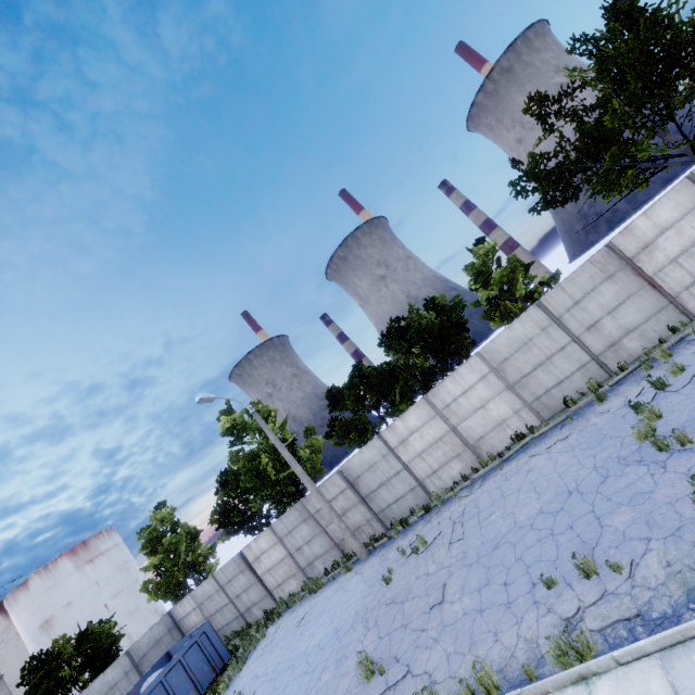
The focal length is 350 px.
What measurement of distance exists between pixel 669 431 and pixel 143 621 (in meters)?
61.0

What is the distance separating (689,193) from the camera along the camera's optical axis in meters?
11.3

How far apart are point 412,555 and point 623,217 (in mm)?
83071

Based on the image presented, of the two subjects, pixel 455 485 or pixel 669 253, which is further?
pixel 455 485

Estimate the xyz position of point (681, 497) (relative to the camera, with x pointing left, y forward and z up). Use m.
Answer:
(-5.95, 6.20, -2.68)

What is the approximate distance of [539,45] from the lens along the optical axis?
7488 cm

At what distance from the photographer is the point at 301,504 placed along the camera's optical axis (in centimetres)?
1828

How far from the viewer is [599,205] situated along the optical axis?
71.7m

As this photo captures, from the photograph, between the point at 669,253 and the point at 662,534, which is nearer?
the point at 662,534

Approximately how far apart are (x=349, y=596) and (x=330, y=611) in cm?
98

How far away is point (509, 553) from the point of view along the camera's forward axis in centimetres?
845

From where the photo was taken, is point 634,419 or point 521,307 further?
point 521,307

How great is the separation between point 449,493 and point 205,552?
20885 millimetres

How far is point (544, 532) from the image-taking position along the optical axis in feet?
26.7

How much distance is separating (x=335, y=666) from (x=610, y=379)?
12938 millimetres

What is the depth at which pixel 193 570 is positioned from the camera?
83.3ft

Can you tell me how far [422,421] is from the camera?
15398 millimetres

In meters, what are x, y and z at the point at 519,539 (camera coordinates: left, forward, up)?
(-4.28, 8.63, -4.76)

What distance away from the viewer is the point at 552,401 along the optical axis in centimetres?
1340

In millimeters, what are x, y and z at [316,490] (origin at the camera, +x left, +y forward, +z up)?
(1458, 16375, -6729)

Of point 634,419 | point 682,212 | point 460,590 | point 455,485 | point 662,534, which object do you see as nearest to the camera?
point 662,534

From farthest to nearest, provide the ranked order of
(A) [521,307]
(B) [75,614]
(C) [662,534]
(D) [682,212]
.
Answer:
(B) [75,614]
(A) [521,307]
(D) [682,212]
(C) [662,534]

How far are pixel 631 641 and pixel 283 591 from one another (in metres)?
18.8
